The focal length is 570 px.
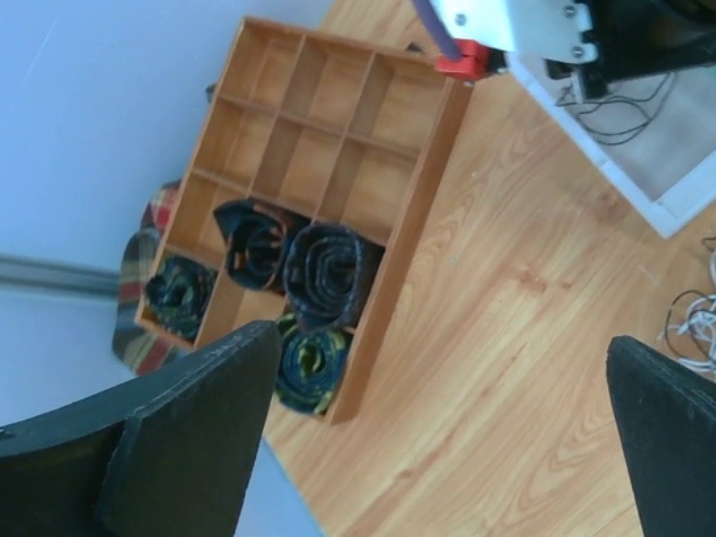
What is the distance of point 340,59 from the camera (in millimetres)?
596

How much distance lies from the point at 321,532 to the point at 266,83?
1.581 ft

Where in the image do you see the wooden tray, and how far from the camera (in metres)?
[402,196], 0.554 metres

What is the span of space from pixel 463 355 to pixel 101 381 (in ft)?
1.28

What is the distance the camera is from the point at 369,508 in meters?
0.54

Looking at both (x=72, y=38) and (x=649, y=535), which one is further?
(x=72, y=38)

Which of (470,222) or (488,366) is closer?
(488,366)

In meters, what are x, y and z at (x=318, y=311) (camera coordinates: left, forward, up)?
(0.033, 0.521, -0.039)

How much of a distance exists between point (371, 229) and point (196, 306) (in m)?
0.19

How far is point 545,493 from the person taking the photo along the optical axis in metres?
0.43

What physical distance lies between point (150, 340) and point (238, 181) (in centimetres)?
20.4

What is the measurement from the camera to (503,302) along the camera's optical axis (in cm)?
48.0

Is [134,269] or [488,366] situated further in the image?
[134,269]

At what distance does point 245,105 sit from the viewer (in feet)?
2.02

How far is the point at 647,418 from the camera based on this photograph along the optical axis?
11.0 cm

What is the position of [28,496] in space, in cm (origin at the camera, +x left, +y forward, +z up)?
(3.5, 6.7, -2.5)

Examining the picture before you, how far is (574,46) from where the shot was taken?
26.8 cm

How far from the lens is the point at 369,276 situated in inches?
19.83
